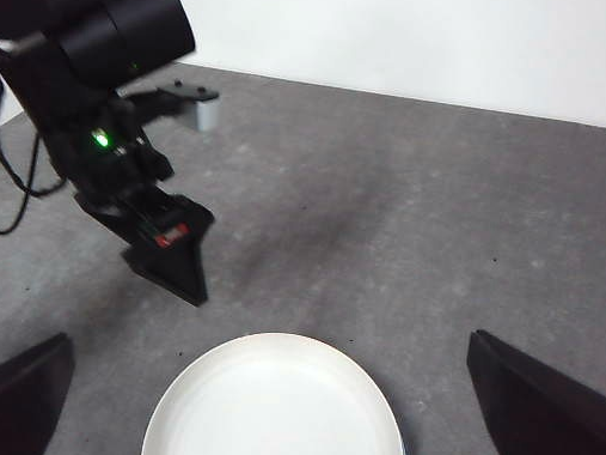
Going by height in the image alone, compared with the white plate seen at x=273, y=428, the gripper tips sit higher.
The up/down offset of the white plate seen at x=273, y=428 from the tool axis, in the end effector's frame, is 0.26 meters down.
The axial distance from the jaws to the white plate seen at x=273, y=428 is 0.26 meters.
